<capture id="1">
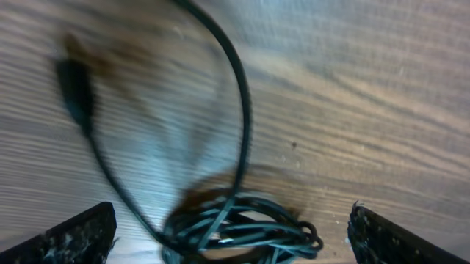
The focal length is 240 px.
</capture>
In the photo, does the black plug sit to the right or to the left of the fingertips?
left
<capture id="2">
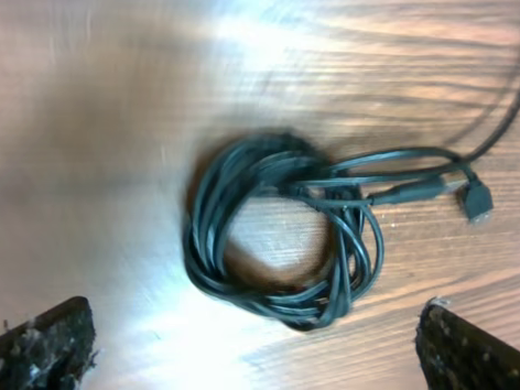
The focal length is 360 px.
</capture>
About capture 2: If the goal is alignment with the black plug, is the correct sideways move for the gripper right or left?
right
